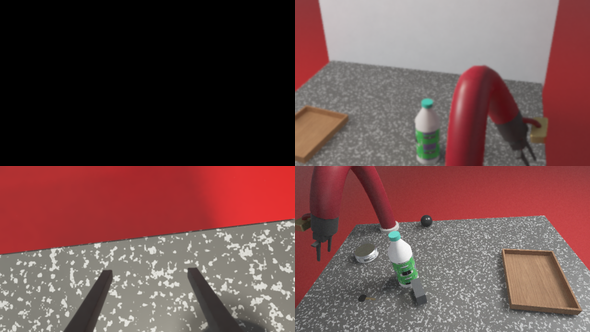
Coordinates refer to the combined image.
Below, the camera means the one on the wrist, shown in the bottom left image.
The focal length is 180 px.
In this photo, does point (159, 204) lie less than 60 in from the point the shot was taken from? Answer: Yes.
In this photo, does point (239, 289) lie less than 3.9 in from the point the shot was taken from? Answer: No.
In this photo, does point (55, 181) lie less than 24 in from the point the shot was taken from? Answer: No.
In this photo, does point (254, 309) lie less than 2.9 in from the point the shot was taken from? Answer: No.
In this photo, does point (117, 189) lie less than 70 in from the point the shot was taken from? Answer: Yes.
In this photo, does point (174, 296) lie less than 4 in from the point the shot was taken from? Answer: No.
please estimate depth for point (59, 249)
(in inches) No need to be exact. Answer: 8 in.
